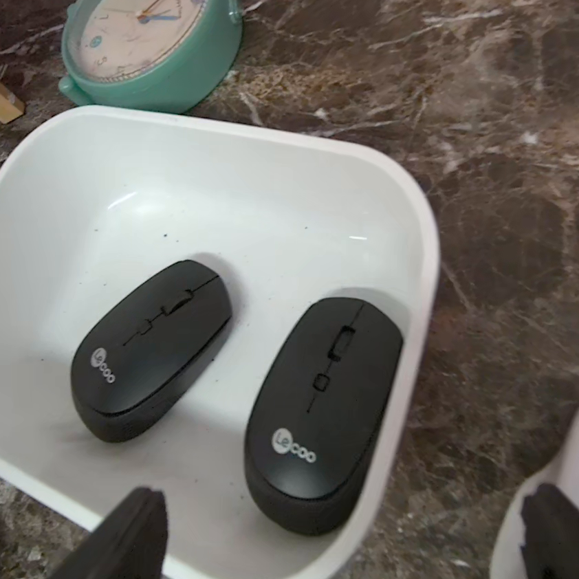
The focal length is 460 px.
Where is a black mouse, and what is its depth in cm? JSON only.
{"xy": [146, 351], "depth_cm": 23.2}
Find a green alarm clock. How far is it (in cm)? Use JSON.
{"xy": [150, 33], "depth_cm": 31.5}
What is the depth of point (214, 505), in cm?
22.2
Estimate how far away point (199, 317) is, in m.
0.240
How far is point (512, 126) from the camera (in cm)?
25.5
